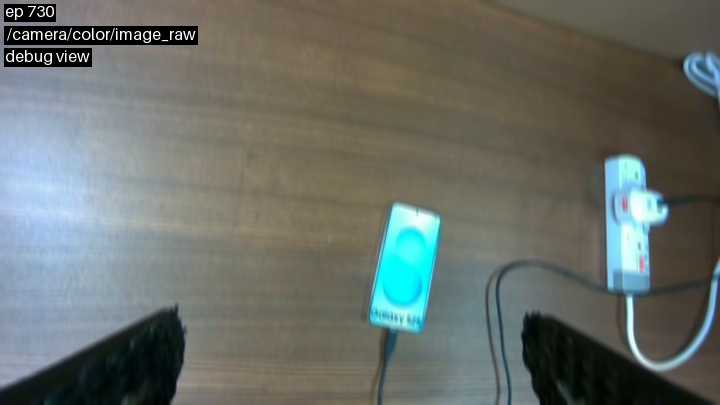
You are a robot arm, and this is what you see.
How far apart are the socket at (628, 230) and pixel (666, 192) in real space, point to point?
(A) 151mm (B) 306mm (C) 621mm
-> A
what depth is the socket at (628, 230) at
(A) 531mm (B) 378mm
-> A
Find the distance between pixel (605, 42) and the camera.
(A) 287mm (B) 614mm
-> B
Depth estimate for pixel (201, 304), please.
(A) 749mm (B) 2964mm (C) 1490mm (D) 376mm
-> D
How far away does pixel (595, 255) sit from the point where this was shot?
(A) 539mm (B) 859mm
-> A
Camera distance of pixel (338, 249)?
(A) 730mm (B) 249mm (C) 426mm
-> C
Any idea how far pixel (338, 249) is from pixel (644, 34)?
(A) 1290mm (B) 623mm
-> B
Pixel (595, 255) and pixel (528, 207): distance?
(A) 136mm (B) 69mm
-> A
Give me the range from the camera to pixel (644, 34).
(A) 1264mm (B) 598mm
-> B
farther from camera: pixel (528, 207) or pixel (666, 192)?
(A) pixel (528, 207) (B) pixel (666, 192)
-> B
